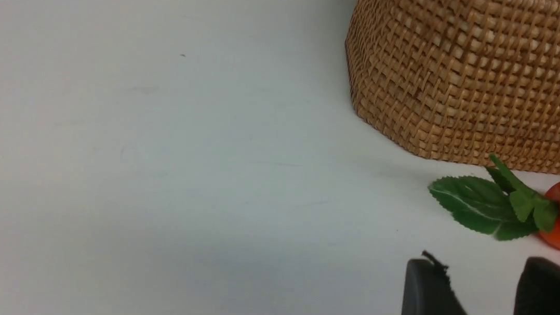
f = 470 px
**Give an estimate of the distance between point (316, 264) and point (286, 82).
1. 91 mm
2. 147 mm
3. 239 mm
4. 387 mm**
2.

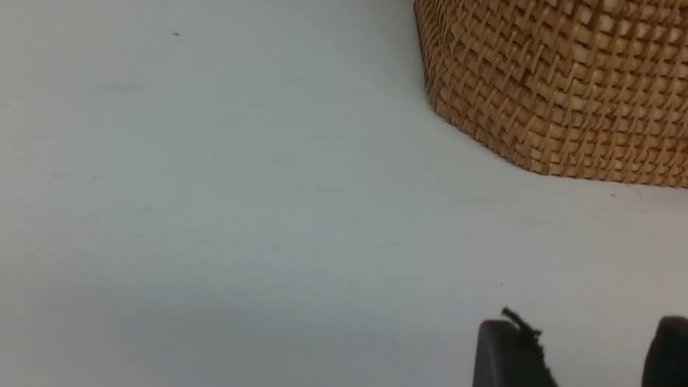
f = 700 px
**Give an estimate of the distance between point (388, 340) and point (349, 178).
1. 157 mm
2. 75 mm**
2.

